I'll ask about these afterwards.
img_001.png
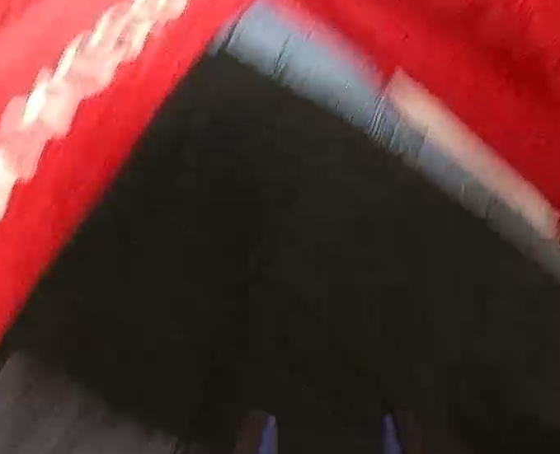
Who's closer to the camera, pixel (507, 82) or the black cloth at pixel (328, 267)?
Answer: the black cloth at pixel (328, 267)
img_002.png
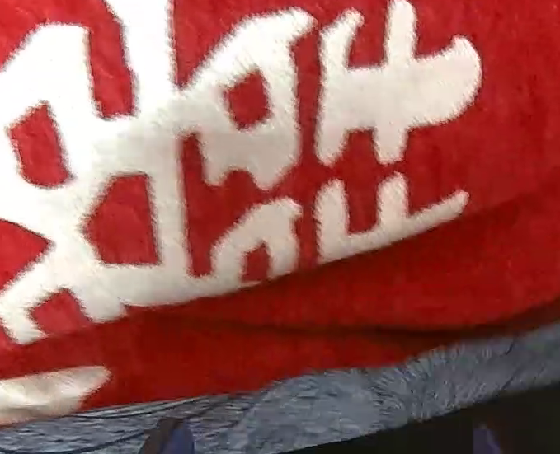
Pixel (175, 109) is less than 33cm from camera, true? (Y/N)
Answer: Y
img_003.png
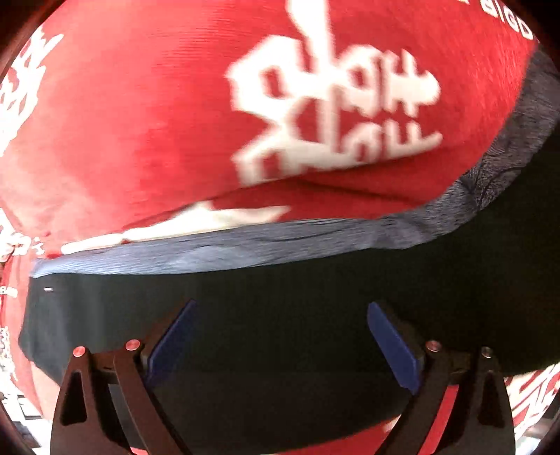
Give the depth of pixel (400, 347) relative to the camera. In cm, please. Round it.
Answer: 8cm
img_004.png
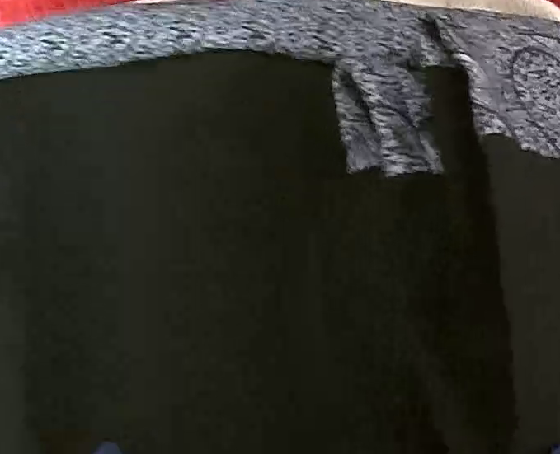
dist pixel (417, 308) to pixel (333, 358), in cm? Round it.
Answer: 3cm
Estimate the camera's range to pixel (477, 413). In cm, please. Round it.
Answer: 13cm
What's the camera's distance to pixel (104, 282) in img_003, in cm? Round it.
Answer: 15cm
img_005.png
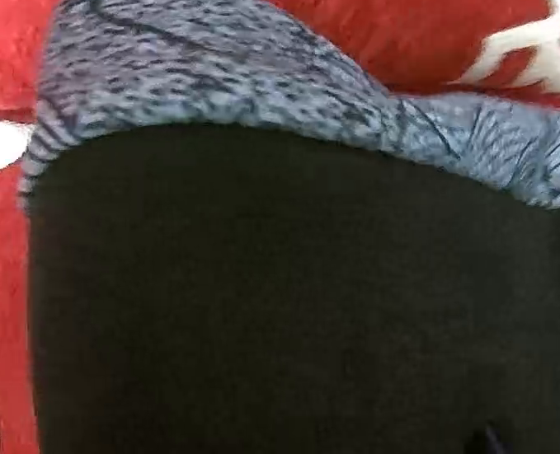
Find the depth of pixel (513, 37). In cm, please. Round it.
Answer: 19cm
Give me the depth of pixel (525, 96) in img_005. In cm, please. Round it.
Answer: 23cm
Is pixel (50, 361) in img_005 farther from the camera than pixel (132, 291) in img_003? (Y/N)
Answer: N
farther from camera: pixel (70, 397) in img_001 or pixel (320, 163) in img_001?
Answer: pixel (320, 163) in img_001
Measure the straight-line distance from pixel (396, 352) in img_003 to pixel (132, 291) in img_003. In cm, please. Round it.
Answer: 19cm
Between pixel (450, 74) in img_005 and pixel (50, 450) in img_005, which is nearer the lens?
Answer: pixel (50, 450) in img_005
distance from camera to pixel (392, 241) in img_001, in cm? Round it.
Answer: 28cm
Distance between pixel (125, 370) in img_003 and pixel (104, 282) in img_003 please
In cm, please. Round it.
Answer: 15cm
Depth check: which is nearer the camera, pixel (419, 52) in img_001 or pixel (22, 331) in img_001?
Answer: pixel (22, 331) in img_001
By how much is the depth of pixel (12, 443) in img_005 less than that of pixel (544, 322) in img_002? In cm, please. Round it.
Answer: 12cm
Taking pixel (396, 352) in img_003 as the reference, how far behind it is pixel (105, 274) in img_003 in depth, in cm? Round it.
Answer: 7cm
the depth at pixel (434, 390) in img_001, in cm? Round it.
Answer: 26cm
